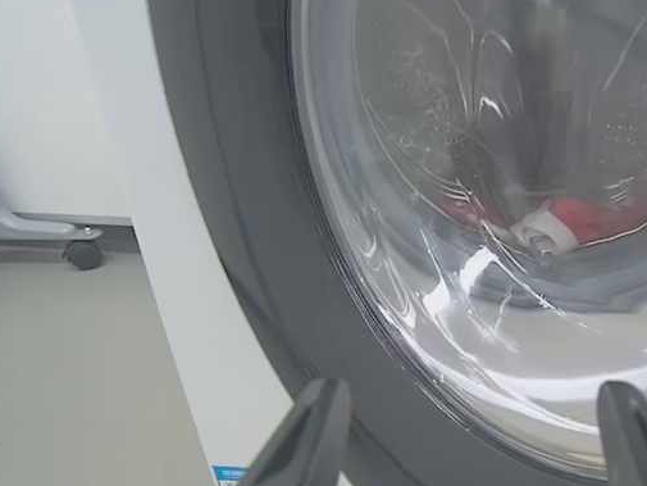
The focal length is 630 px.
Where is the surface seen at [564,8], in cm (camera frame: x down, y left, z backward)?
(-14.3, -14.5, -37.8)

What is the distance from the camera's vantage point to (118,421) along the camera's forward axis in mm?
850

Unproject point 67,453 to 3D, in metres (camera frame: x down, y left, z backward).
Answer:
(0.255, 0.301, -0.806)

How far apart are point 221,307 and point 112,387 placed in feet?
1.713

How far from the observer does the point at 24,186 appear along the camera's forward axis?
4.204 feet

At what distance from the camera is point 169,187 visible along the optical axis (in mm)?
440

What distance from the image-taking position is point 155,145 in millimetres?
429

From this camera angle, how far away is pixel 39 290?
1219 mm

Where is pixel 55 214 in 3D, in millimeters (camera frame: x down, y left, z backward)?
(-41, 472, -1297)

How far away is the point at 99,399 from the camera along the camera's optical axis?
35.53 inches

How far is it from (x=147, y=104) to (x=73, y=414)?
0.593m

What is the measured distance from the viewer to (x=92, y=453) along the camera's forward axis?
0.799 m

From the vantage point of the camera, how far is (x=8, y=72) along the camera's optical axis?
1183 mm

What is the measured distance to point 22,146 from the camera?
1245mm
